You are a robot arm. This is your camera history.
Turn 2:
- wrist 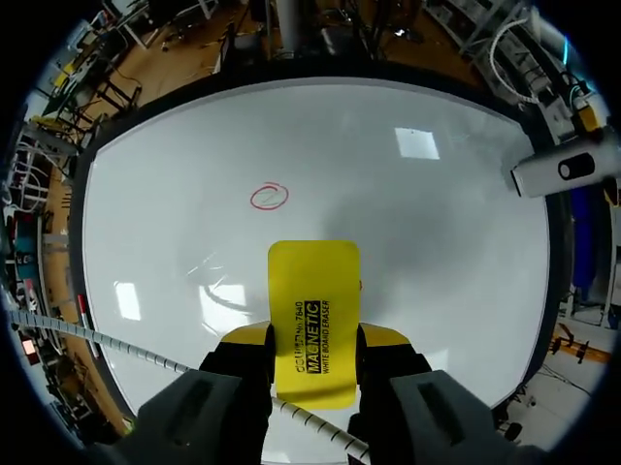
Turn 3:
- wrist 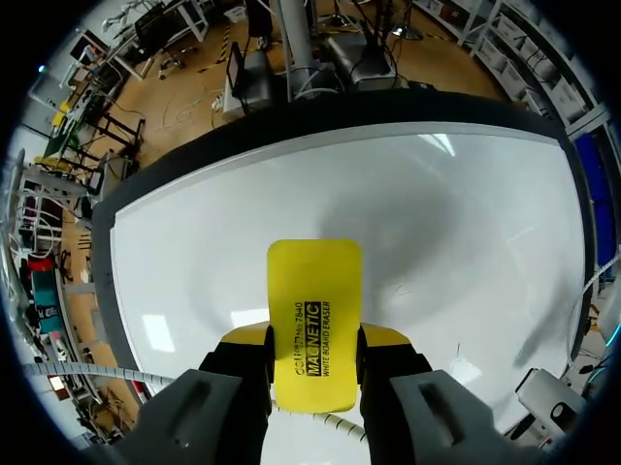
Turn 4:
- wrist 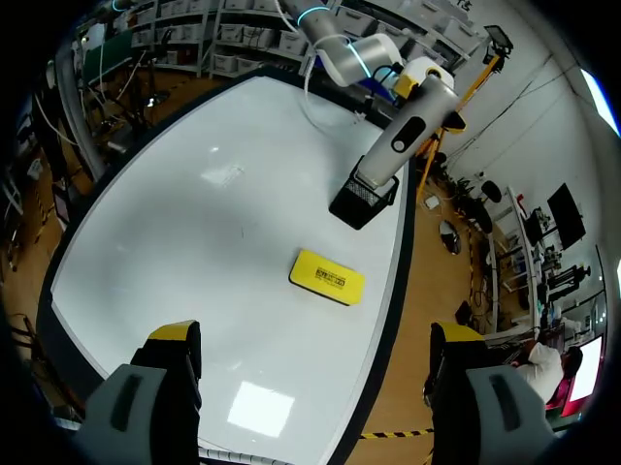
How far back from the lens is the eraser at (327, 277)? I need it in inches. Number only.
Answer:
11
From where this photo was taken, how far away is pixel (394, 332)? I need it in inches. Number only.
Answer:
12
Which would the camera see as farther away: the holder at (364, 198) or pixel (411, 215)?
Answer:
pixel (411, 215)
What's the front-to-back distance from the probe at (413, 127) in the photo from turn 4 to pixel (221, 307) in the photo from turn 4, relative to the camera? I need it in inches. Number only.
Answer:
2
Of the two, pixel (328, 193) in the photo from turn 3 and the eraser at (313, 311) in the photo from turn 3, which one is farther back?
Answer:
pixel (328, 193) in the photo from turn 3
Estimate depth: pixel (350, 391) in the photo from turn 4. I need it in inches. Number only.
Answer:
10
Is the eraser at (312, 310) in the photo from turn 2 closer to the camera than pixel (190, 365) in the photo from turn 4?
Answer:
no
